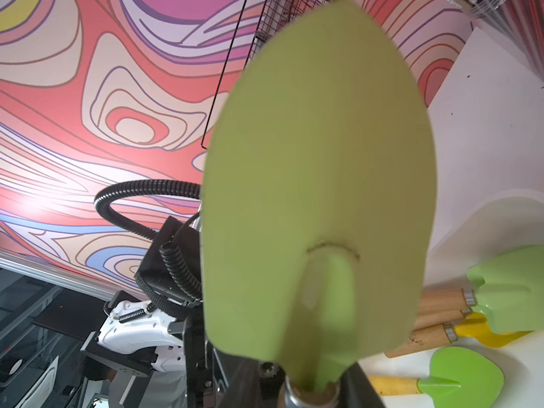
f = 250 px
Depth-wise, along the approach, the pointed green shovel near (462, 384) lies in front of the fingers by 11.1 cm.
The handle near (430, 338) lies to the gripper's right.
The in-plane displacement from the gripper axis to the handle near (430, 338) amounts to 15.9 cm to the right and 16.1 cm down.
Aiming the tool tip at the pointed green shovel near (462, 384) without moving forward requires 18.0 cm to the right and 18.0 cm down.
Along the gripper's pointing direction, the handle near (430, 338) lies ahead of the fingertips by 15.2 cm.
